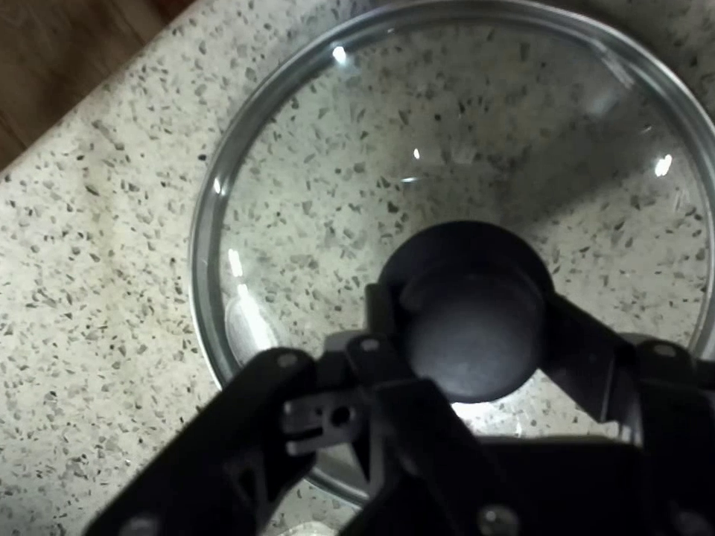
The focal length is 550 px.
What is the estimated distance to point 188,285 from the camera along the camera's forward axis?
21.3cm

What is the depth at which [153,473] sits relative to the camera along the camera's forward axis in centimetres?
8.7

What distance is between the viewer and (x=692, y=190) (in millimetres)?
187

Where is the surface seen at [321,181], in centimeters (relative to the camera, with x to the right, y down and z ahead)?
(-1.3, -3.2, 19.9)

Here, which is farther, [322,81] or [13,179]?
[13,179]

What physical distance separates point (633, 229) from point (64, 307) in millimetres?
220

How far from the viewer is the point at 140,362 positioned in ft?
0.73

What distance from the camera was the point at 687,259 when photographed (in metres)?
0.19

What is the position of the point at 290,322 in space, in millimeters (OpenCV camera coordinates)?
(-26, 21, 213)

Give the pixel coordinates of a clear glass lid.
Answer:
(348, 201)

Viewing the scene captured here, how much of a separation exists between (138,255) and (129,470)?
9.6cm

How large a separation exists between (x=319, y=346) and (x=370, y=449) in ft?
0.35

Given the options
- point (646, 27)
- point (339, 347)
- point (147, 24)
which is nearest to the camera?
point (339, 347)

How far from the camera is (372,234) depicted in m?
0.20

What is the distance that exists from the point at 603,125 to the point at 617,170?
1.6 centimetres

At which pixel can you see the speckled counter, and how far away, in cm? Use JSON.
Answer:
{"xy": [74, 298], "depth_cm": 22.0}

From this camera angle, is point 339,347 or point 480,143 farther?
point 480,143

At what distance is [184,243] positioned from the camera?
0.689 ft

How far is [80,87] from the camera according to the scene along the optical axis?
1062 millimetres
